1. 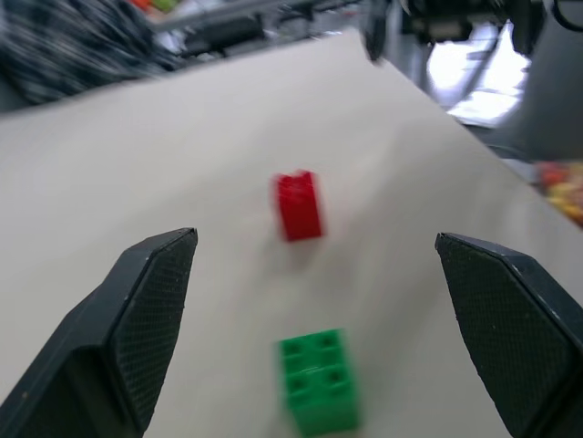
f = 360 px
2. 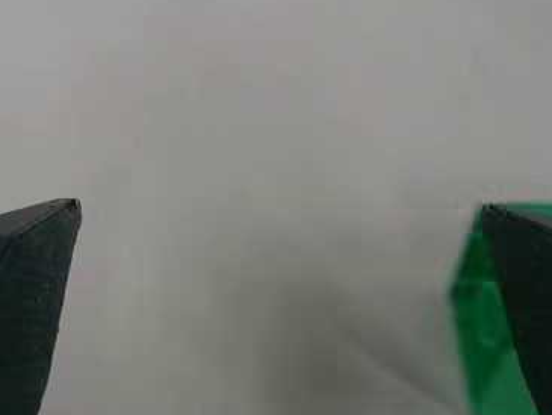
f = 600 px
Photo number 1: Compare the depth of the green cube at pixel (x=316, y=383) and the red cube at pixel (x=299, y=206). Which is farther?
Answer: the red cube
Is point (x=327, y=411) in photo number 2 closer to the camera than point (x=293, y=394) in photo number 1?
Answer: yes
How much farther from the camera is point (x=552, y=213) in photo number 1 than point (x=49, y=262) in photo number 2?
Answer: 15.8 centimeters
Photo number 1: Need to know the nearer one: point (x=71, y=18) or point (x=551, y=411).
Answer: point (x=551, y=411)
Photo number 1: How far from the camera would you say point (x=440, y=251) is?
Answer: 10.3 centimeters
